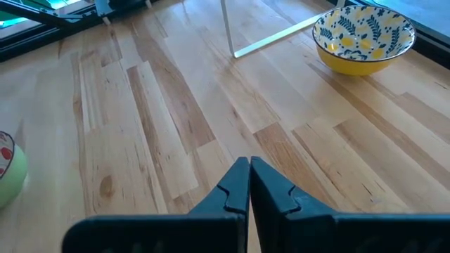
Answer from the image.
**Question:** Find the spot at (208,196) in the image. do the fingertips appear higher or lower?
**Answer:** higher

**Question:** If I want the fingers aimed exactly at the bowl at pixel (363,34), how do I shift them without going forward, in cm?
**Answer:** 18.7 cm right; 6.6 cm up

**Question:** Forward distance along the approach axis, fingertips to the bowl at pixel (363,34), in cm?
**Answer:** 26.8 cm

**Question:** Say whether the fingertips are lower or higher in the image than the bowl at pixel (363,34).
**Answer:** lower

